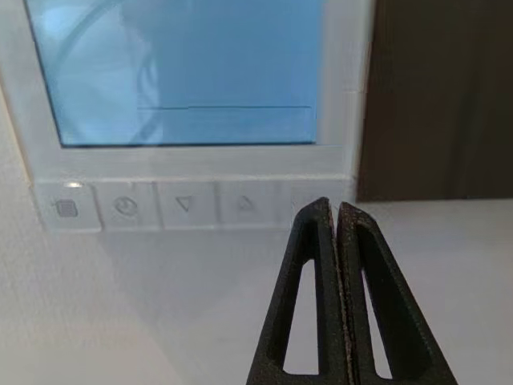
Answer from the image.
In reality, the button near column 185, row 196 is 1.6 cm wide.
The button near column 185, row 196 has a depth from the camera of 14.5 cm.
